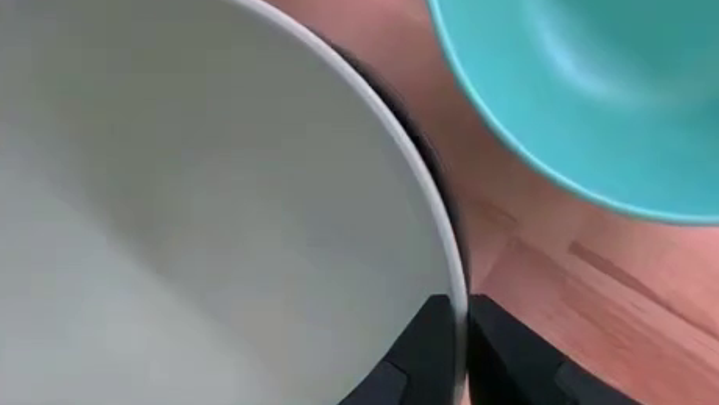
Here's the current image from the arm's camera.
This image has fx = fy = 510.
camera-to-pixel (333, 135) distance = 11.8 cm
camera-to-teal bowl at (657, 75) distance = 18.2 cm
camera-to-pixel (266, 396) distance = 15.0 cm
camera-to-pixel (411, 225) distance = 11.5 cm
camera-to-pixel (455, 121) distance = 21.1 cm
